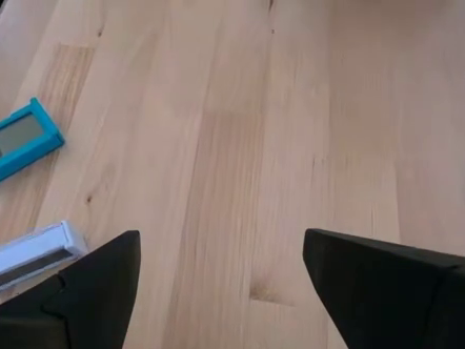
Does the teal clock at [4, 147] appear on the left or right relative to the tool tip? The lateral correction needed for the teal clock at [4, 147] is to the left.
